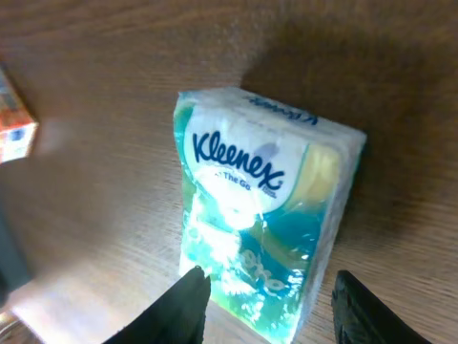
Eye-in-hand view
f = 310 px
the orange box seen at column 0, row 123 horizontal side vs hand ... left
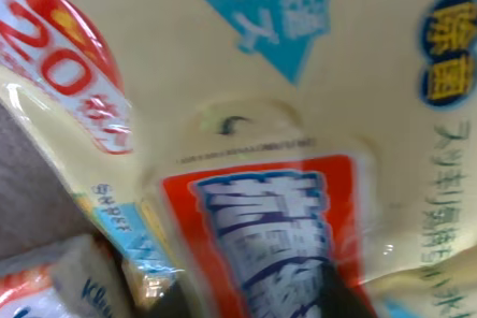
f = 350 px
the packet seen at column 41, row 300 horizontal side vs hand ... left
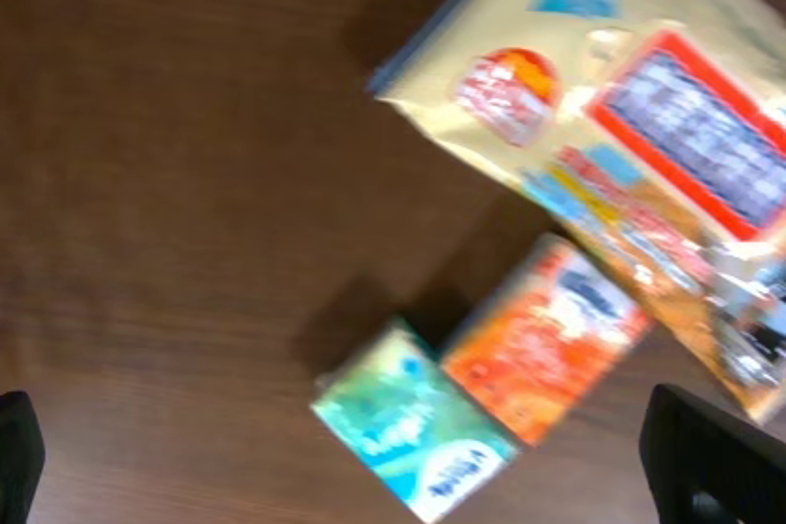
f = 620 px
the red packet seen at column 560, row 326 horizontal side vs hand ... right
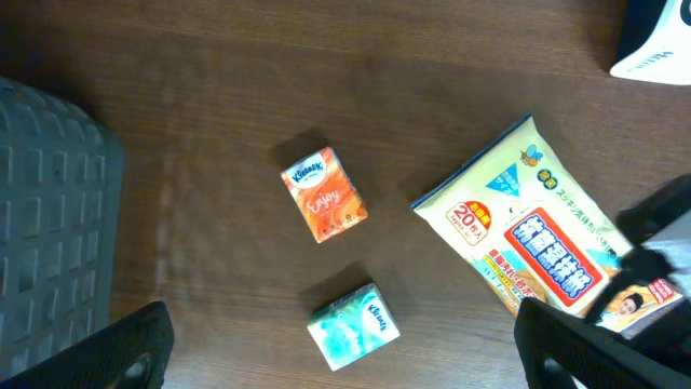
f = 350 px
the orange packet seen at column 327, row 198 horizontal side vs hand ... left
